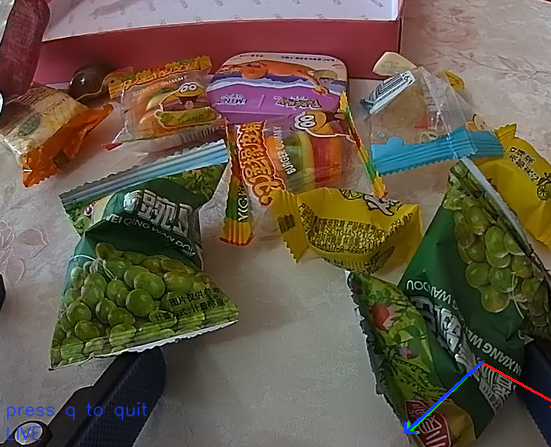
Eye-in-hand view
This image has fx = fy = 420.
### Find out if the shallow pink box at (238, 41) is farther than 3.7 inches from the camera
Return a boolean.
true

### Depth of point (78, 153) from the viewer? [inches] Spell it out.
seven inches

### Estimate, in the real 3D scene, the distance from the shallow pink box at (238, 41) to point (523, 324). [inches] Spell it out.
six inches

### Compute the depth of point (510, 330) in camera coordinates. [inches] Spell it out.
three inches

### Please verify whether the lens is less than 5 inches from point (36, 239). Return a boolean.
false

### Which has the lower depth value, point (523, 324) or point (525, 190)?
point (523, 324)

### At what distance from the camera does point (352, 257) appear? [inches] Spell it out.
four inches

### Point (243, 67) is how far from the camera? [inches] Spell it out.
seven inches

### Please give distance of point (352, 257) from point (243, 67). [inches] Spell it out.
four inches

